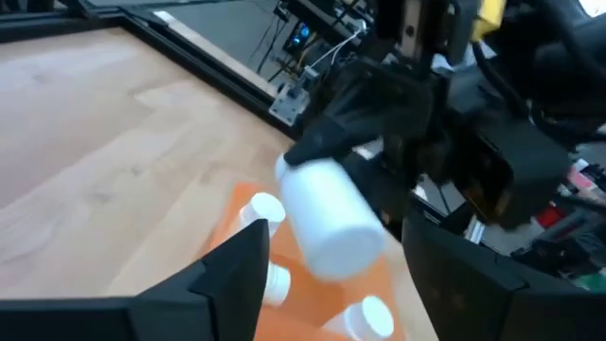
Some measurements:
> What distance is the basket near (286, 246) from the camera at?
approximately 36.2 cm
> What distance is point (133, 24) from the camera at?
approximately 50.3 cm
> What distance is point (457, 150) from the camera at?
approximately 18.8 cm
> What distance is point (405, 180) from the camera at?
approximately 21.6 cm
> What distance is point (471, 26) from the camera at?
approximately 14.0 cm
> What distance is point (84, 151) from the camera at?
approximately 30.0 cm
